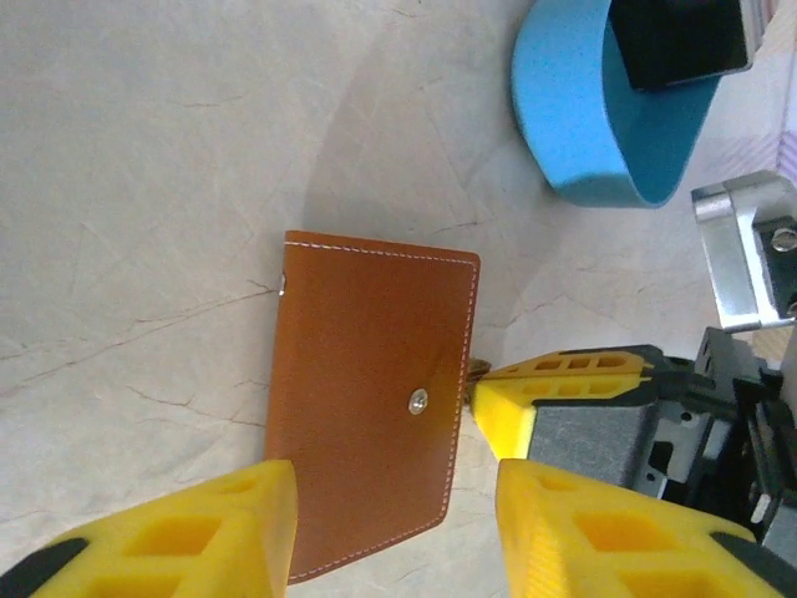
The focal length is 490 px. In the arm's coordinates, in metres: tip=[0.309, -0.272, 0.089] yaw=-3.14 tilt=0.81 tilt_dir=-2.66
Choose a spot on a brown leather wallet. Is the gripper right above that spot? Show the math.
Brown leather wallet: pixel (375, 323)
Where the gripper would land: (232, 401)
Gap right in the picture ≈ 0.039 m
Gap up in the picture ≈ 0.021 m
Picture right, in the arm's axes = (cos(yaw), sin(yaw)) = (cos(-3.14), sin(-3.14)) = (-1.000, -0.002)
Picture up, in the arm's axes = (-sin(yaw), cos(yaw)) = (0.002, -1.000)
Move = gap right · picture right + gap up · picture up = 0.039 · (-1.000, -0.002) + 0.021 · (0.002, -1.000) = (-0.039, -0.021) m
Target = tip + move = (0.309, -0.272) + (-0.039, -0.021) = (0.270, -0.293) m
Length of the move = √((-0.039)² + (-0.021)²) = 0.044 m
Lined up (within 0.02 m)? 0.044 ≥ 0.02, so no
